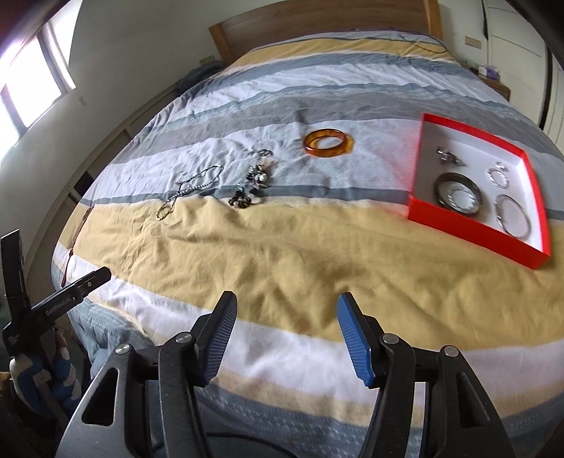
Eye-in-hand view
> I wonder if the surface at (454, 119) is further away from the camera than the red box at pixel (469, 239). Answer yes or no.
Yes
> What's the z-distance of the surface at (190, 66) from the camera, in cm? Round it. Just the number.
150
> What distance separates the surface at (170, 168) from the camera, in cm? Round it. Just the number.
43
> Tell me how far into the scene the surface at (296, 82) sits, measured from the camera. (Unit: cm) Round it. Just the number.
57
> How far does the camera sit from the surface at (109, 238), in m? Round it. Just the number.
0.36
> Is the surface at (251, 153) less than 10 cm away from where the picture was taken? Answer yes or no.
No
